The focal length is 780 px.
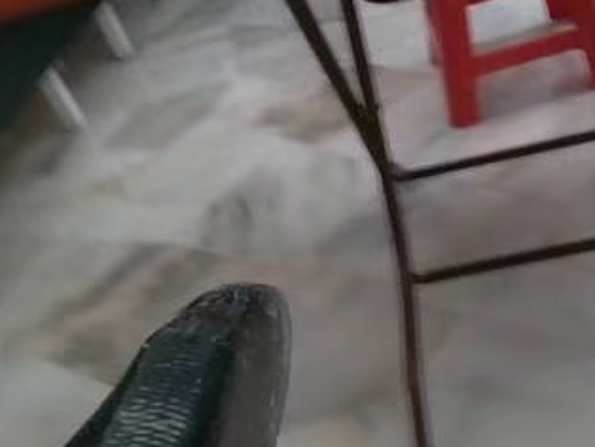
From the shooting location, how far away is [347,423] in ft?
3.530

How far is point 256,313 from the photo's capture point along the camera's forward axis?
0.087m

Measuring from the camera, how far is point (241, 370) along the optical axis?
0.247 feet

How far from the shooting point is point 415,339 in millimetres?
1035

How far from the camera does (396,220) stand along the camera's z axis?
1.049 m

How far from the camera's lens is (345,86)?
0.865 metres

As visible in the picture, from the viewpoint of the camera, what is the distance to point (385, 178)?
1.021 m
